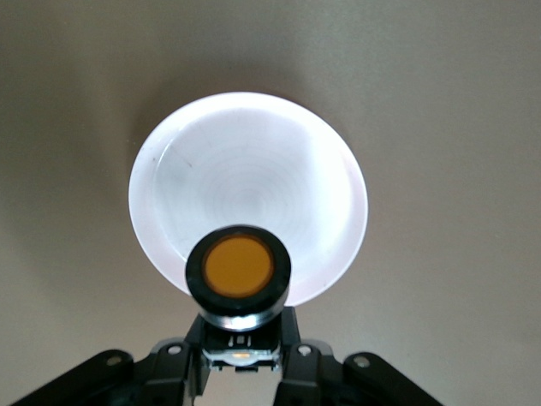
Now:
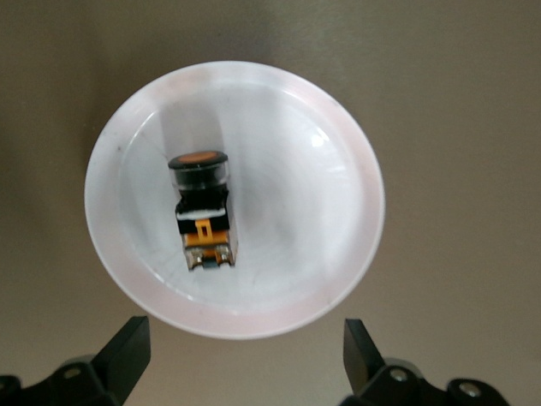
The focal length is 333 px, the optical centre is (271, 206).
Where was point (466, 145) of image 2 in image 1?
[443, 153]
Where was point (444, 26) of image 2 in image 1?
[419, 55]
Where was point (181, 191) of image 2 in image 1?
moved
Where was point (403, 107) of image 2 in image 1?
[386, 122]
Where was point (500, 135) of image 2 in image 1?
[473, 144]
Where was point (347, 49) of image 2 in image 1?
[336, 76]
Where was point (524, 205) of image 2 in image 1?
[498, 204]
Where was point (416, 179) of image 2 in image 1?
[399, 182]
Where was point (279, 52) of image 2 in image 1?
[280, 80]
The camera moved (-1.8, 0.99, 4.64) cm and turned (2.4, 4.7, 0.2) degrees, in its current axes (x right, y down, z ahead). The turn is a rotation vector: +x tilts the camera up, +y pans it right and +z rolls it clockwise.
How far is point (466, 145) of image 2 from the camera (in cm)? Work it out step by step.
Same point in image 1: (443, 153)
Lens distortion: small
Corrected for the turn = (443, 153) rotated by (-2.4, -4.7, -0.2) degrees = (409, 168)
Shift in x = 409 - 466 = -57 px
Pixels from centre = 409 - 271 = 138 px
Depth = (focal length * move right - pixels from centre * move ahead) / shift = (333 * (-1.8) - 138 * 4.64) / (-57) = (-599.4 - 640.32) / (-57) = -1239.72 / (-57) = 21.7 cm
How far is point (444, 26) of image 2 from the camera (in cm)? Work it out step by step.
Same point in image 1: (419, 55)
Lens distortion: small
Corrected for the turn = (419, 55) rotated by (-2.4, -4.7, -0.2) degrees = (385, 76)
Shift in x = 385 - 444 = -59 px
Pixels from centre = 385 - 271 = 114 px
Depth = (focal length * move right - pixels from centre * move ahead) / shift = (333 * (-1.8) - 114 * 4.64) / (-59) = (-599.4 - 528.96) / (-59) = -1128.36 / (-59) = 19.1 cm
